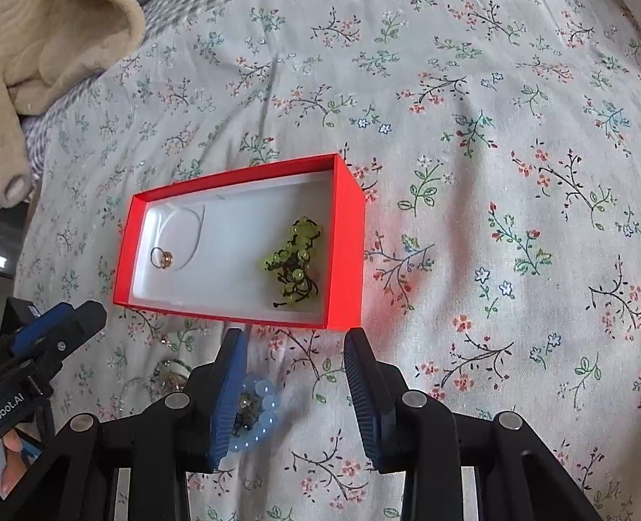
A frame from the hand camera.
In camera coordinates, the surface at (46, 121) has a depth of 510 mm.
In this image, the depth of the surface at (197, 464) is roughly 63 mm.
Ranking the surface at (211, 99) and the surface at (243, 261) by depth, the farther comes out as the surface at (211, 99).
